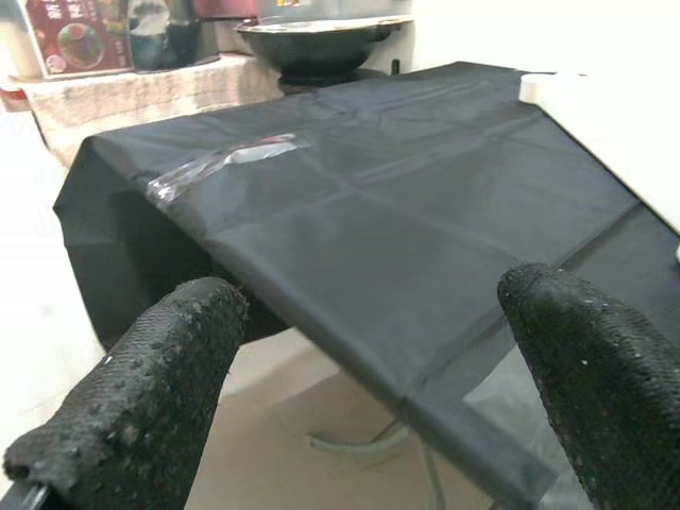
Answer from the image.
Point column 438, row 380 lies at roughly 215 mm from the camera.
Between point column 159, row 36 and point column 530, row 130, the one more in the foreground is point column 530, row 130.
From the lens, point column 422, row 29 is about 1067 mm away.
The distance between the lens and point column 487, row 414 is 198 mm.
